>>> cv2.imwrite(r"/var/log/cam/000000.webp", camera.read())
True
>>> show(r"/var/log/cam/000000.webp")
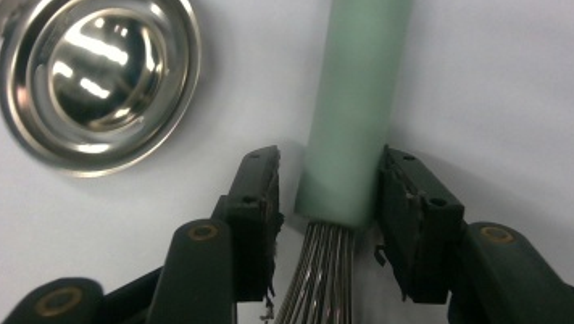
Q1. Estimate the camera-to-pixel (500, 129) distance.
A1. Around 11.0 cm

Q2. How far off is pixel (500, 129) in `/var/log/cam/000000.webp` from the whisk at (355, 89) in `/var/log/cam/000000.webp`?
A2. Around 5.5 cm

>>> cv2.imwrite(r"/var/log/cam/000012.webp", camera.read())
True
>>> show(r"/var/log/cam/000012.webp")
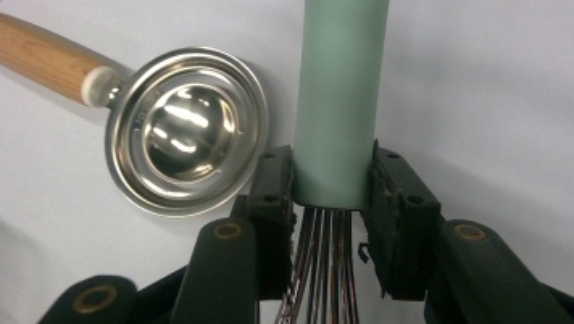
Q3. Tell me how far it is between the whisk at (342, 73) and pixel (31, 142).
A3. Around 16.6 cm

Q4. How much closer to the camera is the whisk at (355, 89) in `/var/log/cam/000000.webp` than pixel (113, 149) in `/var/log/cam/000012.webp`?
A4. 6.3 cm

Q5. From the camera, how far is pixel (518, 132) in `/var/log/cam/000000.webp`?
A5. Around 11.0 cm

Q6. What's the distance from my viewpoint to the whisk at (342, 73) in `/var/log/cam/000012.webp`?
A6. Around 9.0 cm

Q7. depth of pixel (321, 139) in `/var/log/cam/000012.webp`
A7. Around 9.2 cm

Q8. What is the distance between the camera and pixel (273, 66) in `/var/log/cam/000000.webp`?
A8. Around 12.3 cm

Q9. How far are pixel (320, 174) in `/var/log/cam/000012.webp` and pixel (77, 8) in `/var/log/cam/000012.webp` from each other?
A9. Around 17.9 cm

